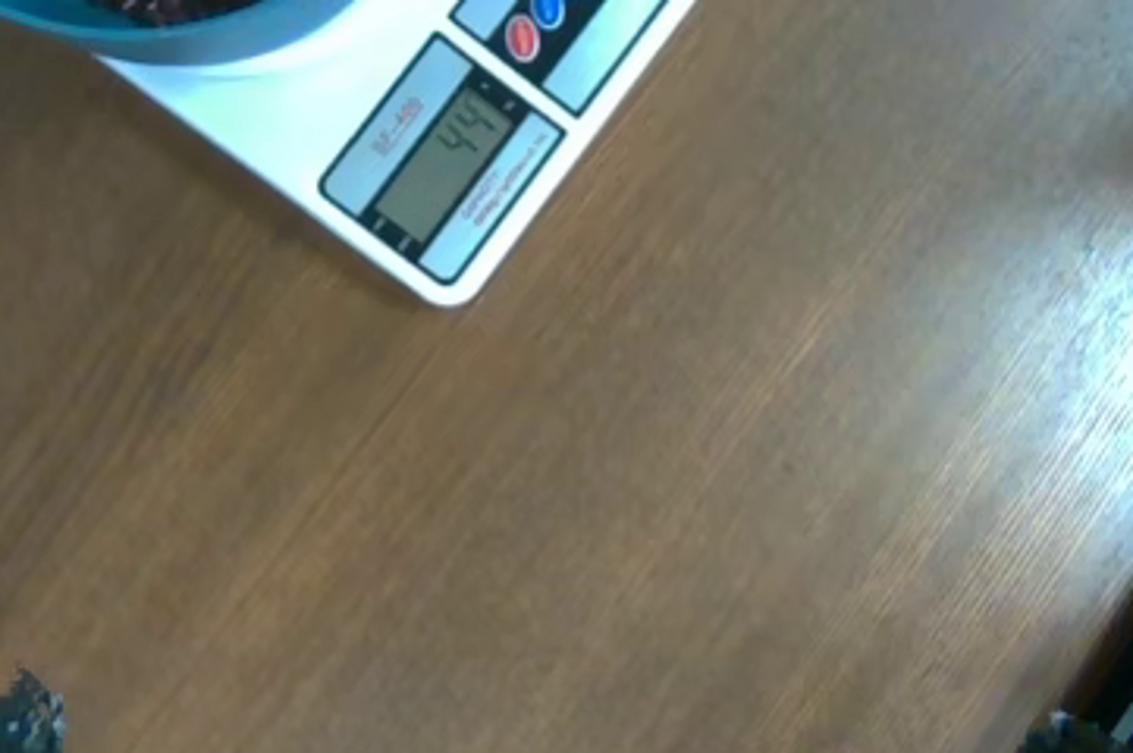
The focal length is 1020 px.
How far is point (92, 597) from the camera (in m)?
0.345
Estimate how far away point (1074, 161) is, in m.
0.373
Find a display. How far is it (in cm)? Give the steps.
Location: (472, 130)
Opposite edges: (398, 227), (490, 104)
Apparent size = √((490 - 398)² + (227 - 104)²) = 154 px
Actual size ≈ 5.2 cm
Depth = focal length · actual size / apparent size = 1020 · 5.2 / 154 = 34.4 cm
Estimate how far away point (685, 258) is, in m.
0.363
